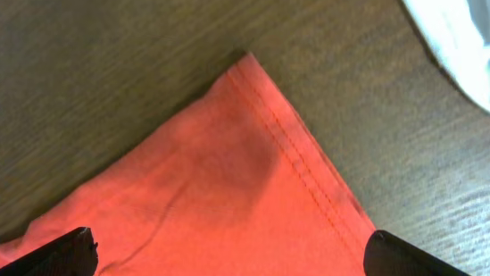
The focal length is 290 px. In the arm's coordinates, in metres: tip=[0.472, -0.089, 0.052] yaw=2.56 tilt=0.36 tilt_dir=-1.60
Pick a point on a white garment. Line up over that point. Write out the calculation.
White garment: pixel (463, 8)
Where the gripper would land: (252, 191)
Offset right in the image: about 0.089 m
Offset up in the image: about 0.086 m
Image right, in the arm's axes = (cos(yaw), sin(yaw)) = (cos(2.56), sin(2.56)) = (-0.836, 0.549)
Image up, in the arm's axes = (-sin(yaw), cos(yaw)) = (-0.549, -0.836)
Move = offset right * image right + offset up * image up = 0.089 * (-0.836, 0.549) + 0.086 * (-0.549, -0.836) = (-0.122, -0.023) m
Target = tip + move = (0.472, -0.089) + (-0.122, -0.023) = (0.350, -0.112) m
Distance to move = sqrt((-0.122)^2 + (-0.023)^2) = 0.124 m
Already lined up (within 0.02 m)? 0.124 >= 0.02, so no
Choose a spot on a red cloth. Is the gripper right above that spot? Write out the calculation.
Red cloth: pixel (224, 215)
Where the gripper would land: (252, 191)
Offset right in the image: about -0.015 m
Offset up in the image: about -0.014 m
Image right, in the arm's axes = (cos(yaw), sin(yaw)) = (cos(2.56), sin(2.56)) = (-0.836, 0.549)
Image up, in the arm's axes = (-sin(yaw), cos(yaw)) = (-0.549, -0.836)
Move = offset right * image right + offset up * image up = -0.015 * (-0.836, 0.549) + (-0.014) * (-0.549, -0.836) = (0.020, 0.003) m
Target = tip + move = (0.472, -0.089) + (0.020, 0.003) = (0.492, -0.086) m
Distance to move = sqrt(0.020^2 + 0.003^2) = 0.02022 m
Lined up (within 0.02 m)? 0.02022 >= 0.02, so no
